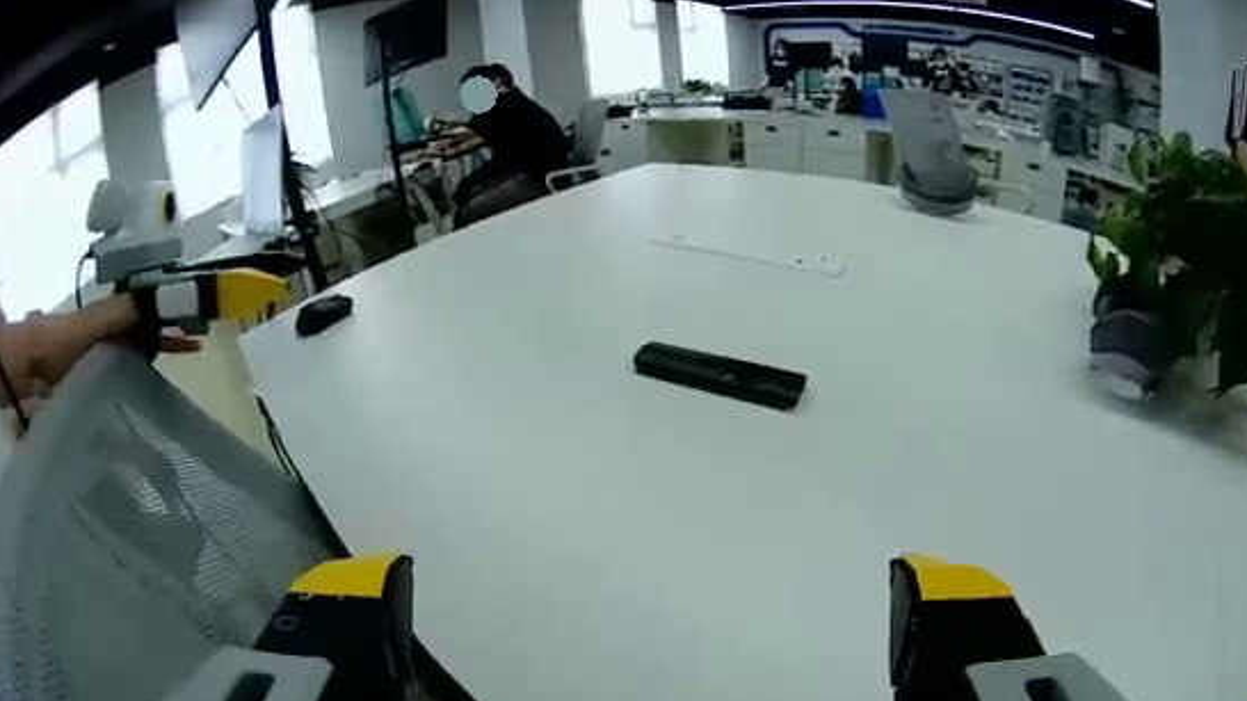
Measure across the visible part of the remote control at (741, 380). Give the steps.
Real size ≈ 15.2 cm
Edge pixels: (633, 357), (803, 394)
Apparent size = sqrt((803 - 633)^2 + (394 - 357)^2) = 174 px
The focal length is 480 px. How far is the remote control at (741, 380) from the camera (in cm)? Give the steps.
Distance = focal length * real size / apparent size = 480 * 15.2 / 174 = 41.9 cm
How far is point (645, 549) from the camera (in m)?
0.272
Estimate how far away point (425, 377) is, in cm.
46.1
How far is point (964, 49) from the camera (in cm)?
377.7
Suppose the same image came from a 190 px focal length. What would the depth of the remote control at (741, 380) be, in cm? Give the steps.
Distance = focal length * real size / apparent size = 190 * 15.2 / 174 = 16.6 cm
